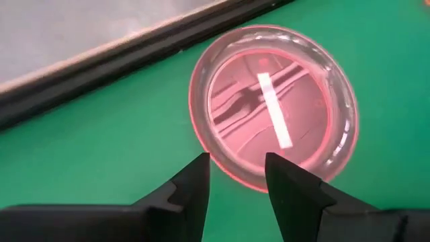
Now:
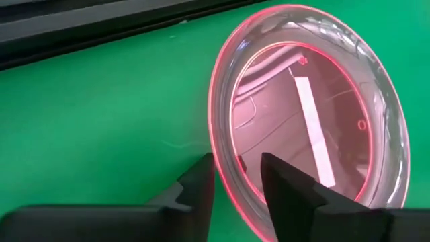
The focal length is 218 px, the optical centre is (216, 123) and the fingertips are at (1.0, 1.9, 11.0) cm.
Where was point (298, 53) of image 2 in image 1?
[255, 57]
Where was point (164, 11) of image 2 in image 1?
[167, 48]
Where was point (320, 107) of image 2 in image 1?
[279, 90]
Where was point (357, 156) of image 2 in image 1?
[316, 126]
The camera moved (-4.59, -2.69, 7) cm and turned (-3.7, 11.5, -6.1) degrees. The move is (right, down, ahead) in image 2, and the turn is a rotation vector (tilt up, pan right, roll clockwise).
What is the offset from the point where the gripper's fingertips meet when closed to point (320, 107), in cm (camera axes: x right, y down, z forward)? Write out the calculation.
Same point in image 1: (279, 90)
Lens distortion: small
Without the rotation = (279, 90) rotated by (3.7, -11.5, 6.1) degrees = (238, 81)
Parallax in x = 238 − 320 = -82 px
Pixels from centre = 238 − 216 = 22 px
Depth = (focal length × move right − pixels from centre × move ahead) / parallax = (218 × (-4.59) − 22 × 7) / (-82) = (-1000.62 − 154) / (-82) = -1154.62 / (-82) = 14.1 cm
Right of the camera = (x − centre x) × depth / focal length = (320 − 216) × 14.1 / 218 = 6.7 cm
Down from the camera = (y − centre y) × depth / focal length = (107 − 123) × 14.1 / 218 = -1.0 cm
Offset = (right, down, depth) − fingertips = (6.7, -1.0, 14.1) − (1.0, 1.9, 11.0) = (5.7, -2.9, 3.1) cm
Between the fingers? no
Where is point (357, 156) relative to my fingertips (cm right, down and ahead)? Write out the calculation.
Same point in image 1: (316, 126)
Lens distortion: small
Without the rotation = (316, 126) rotated by (3.7, -11.5, 6.1) degrees = (267, 120)
Parallax in x = 267 − 357 = -90 px
Pixels from centre = 267 − 216 = 51 px
Depth = (focal length × move right − pixels from centre × move ahead) / parallax = (218 × (-4.59) − 51 × 7) / (-90) = (-1000.62 − 357) / (-90) = -1357.62 / (-90) = 15.1 cm
Right of the camera ≈ 9.9 cm
Down from the camera ≈ 2.4 cm
Offset = (right, down, depth) − fingertips = (9.9, 2.4, 15.1) − (1.0, 1.9, 11.0) = (8.9, 0.5, 4.1) cm
Between the fingers? no
